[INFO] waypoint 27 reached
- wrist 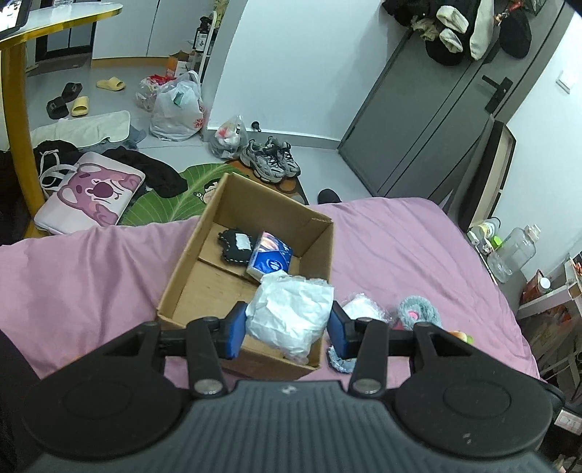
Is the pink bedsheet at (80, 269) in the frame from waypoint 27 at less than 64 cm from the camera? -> yes
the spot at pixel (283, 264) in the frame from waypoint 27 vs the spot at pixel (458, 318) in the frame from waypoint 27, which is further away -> spot at pixel (458, 318) in the frame from waypoint 27
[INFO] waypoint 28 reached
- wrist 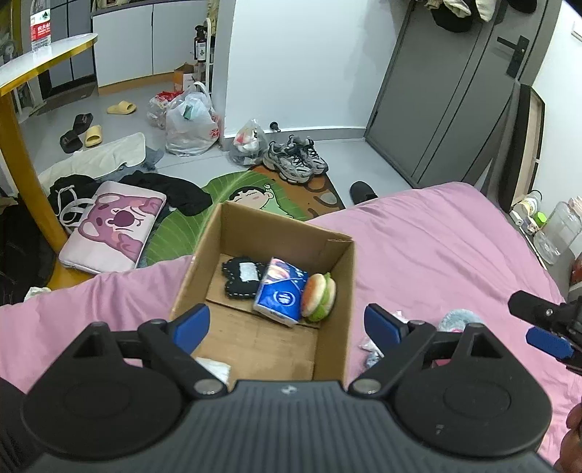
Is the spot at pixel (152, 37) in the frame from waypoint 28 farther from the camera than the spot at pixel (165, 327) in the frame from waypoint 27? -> yes
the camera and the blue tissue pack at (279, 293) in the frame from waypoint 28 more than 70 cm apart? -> no
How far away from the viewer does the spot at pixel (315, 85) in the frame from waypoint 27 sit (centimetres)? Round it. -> 124
